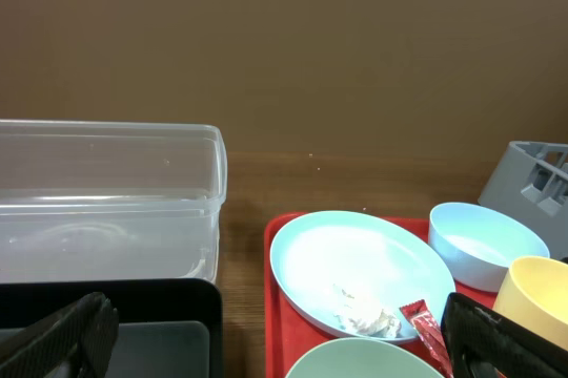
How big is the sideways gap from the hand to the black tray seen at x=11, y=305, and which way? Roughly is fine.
20 centimeters left
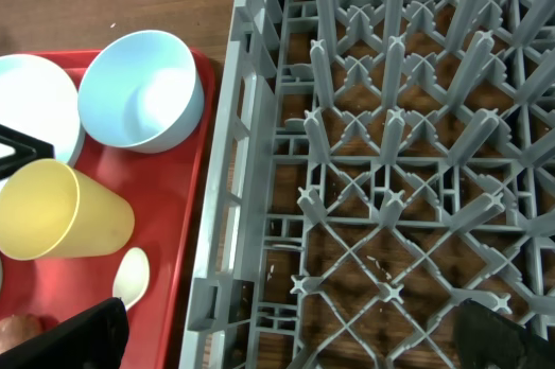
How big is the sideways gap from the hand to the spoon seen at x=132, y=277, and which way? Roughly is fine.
15 centimeters left
